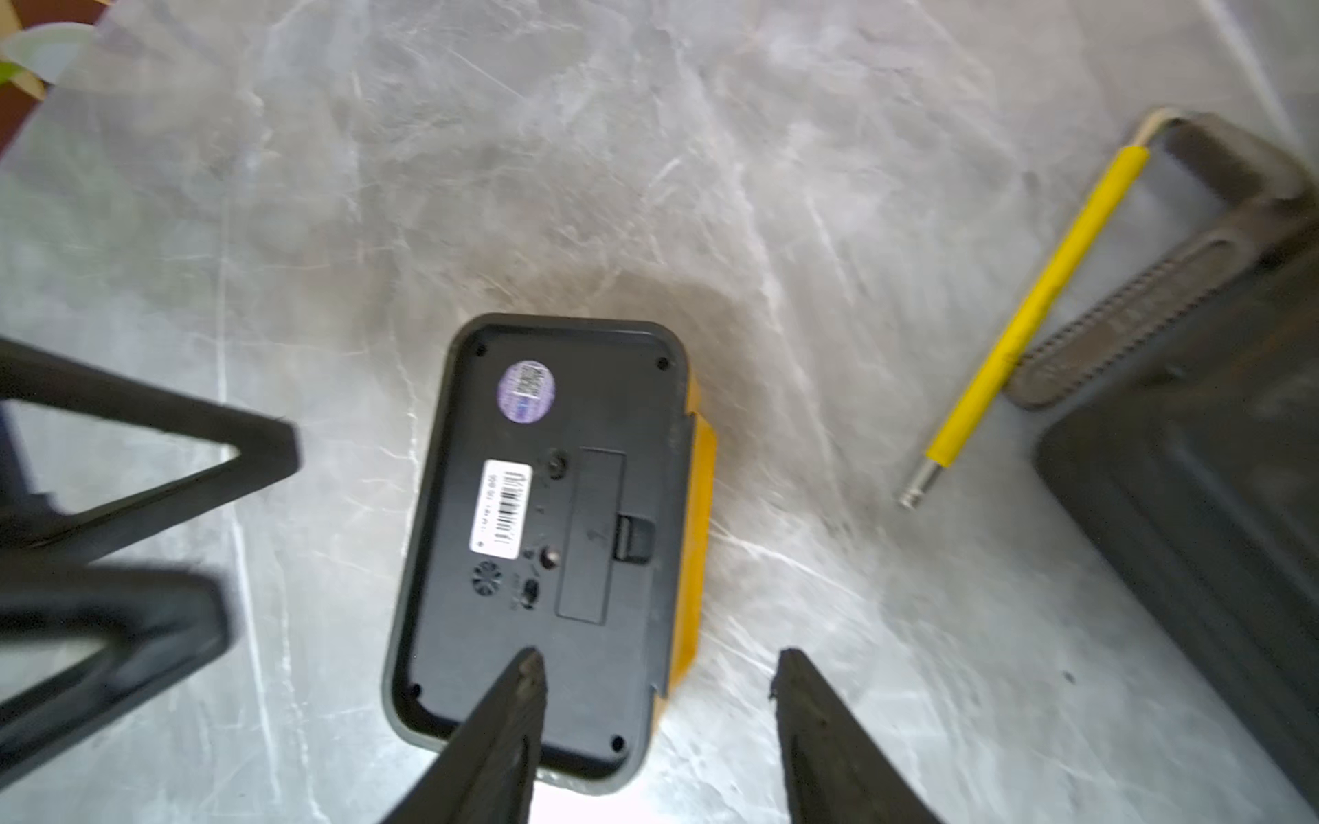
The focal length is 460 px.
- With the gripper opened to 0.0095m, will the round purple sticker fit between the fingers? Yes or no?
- No
